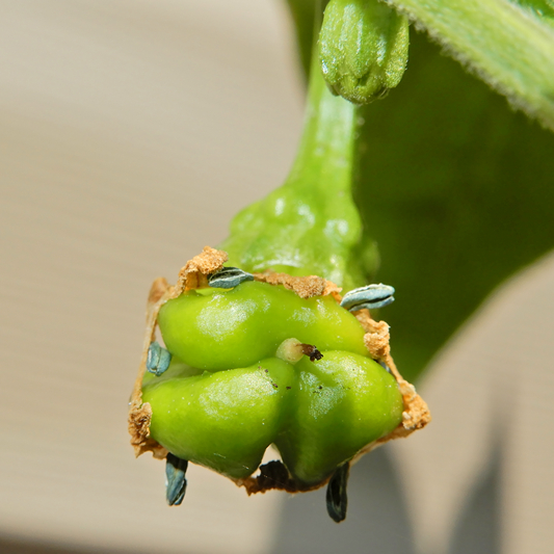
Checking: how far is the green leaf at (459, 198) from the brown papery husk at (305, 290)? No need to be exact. 2 cm.
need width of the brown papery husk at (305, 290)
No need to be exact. 1 cm.
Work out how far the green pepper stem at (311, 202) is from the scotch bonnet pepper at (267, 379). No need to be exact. 1 cm.
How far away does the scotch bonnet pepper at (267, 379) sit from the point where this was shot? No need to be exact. 3 cm.
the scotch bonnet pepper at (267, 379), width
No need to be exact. 1 cm.
